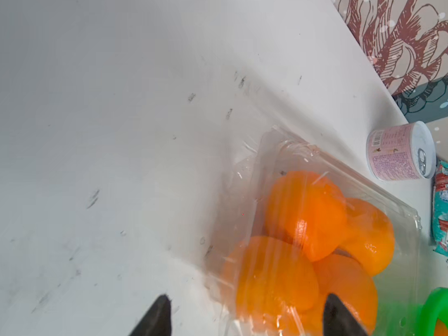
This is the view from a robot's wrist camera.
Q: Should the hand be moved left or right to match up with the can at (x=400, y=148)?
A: right
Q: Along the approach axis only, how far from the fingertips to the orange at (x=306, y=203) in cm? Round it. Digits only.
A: 12
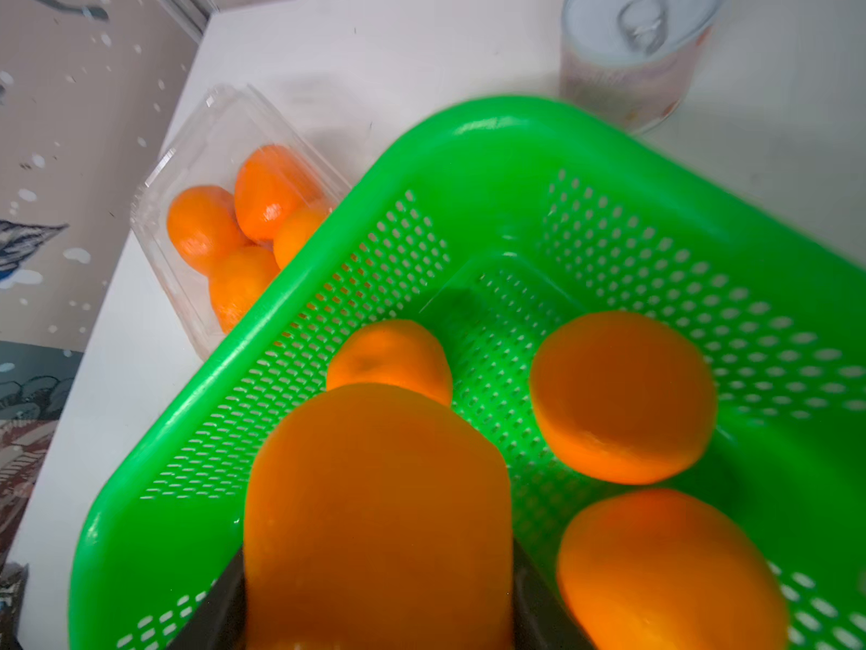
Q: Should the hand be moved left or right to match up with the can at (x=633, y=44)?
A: right
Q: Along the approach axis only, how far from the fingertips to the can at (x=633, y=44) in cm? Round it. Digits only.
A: 17
